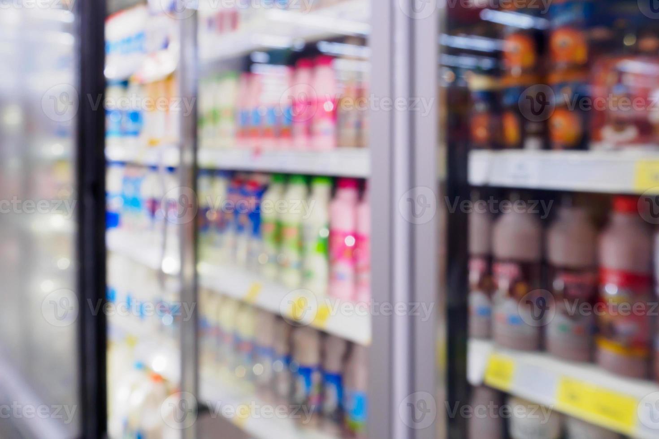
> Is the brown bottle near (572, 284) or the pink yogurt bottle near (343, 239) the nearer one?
brown bottle
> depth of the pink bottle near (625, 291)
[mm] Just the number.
1018
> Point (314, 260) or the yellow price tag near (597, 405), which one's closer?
yellow price tag near (597, 405)
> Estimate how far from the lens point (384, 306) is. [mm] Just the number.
1069
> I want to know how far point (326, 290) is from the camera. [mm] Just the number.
1320
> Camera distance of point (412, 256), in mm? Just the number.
1061
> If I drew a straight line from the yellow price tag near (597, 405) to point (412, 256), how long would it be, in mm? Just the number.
272
